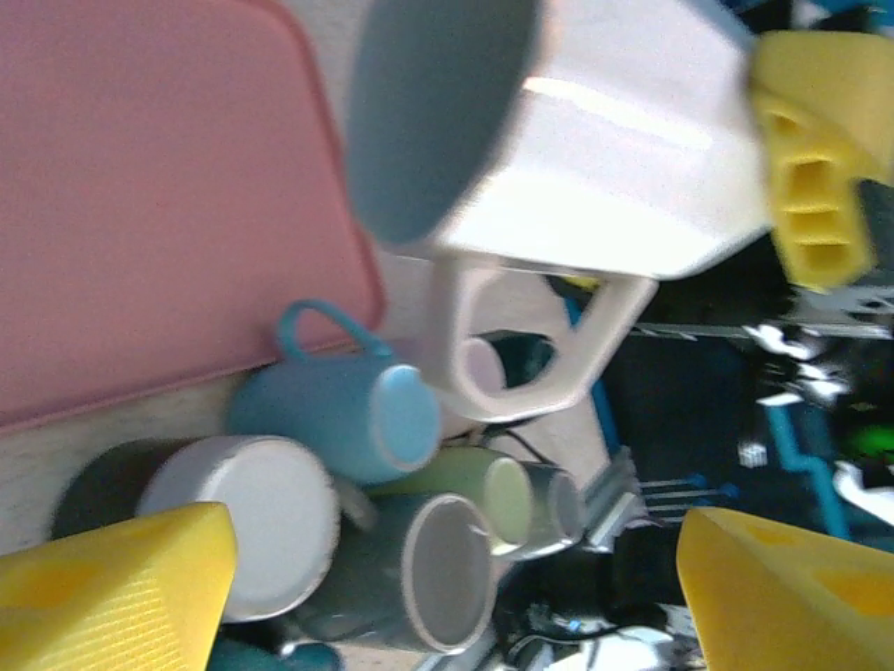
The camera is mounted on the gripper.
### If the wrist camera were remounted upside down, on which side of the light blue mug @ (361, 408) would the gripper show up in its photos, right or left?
left

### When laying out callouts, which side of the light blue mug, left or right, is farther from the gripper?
left

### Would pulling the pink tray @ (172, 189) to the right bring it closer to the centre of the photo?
yes

